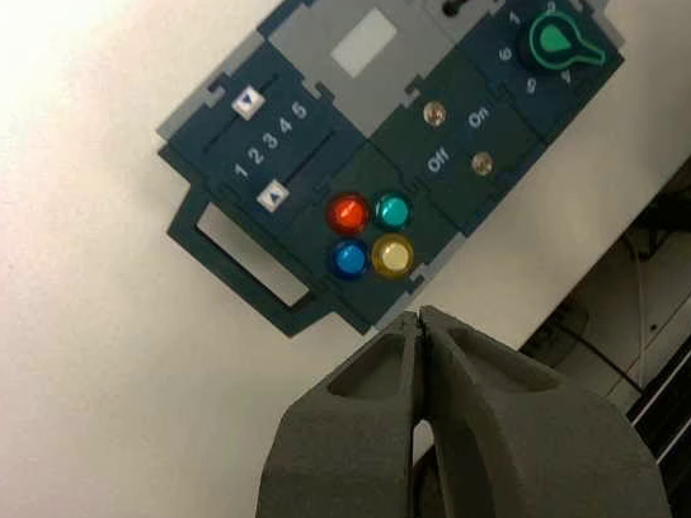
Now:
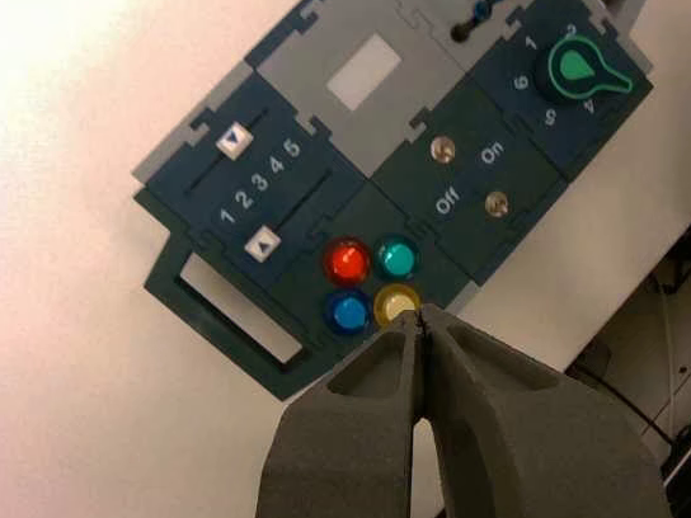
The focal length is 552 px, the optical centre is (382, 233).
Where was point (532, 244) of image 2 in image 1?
[515, 205]
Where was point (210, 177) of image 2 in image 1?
[226, 135]
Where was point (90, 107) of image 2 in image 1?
[111, 73]
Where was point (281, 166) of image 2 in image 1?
[289, 127]
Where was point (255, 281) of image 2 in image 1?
[266, 229]
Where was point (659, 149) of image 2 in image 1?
[633, 119]
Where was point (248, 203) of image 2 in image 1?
[260, 159]
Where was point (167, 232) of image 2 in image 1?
[187, 185]
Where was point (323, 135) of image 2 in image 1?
[327, 99]
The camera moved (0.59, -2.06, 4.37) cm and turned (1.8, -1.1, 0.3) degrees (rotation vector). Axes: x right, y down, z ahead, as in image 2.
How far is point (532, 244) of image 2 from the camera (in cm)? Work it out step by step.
Same point in image 1: (515, 205)
Lens distortion: small
Without the rotation = (515, 205) rotated by (-1.8, 1.1, -0.3) degrees = (526, 222)
Shift in y = 222 − 244 = -22 px
Pixels from centre = 222 − 233 = -11 px
Depth = (focal length × move down − pixels from centre × move ahead) / shift = (552 × (-2.06) − (-11) × 4.37) / (-22) = (-1137.12 − (-48.07)) / (-22) = -1089.05 / (-22) = 49.5 cm
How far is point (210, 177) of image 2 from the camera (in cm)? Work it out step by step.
Same point in image 1: (226, 135)
Lens distortion: small
Without the rotation = (226, 135) rotated by (-1.8, 1.1, -0.3) degrees = (238, 154)
Shift in x = 238 − 210 = 28 px
Pixels from centre = 238 − 382 = -144 px
Depth = (focal length × move right − pixels from centre × move ahead) / shift = (552 × 0.59 − (-144) × 4.37) / 28 = (325.68 − (-629.28)) / 28 = 954.96 / 28 = 34.1 cm
